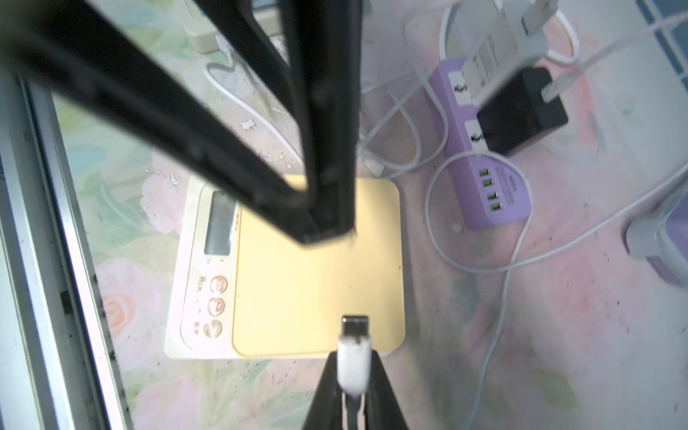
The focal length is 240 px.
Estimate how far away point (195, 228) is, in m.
0.188
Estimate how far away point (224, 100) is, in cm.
23.3
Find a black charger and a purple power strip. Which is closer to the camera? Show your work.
Black charger: pixel (517, 118), depth: about 19.5 cm
Purple power strip: pixel (488, 185), depth: about 22.4 cm
Compare the depths: 19.5 < 22.4
Answer: black charger
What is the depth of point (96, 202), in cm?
20.2
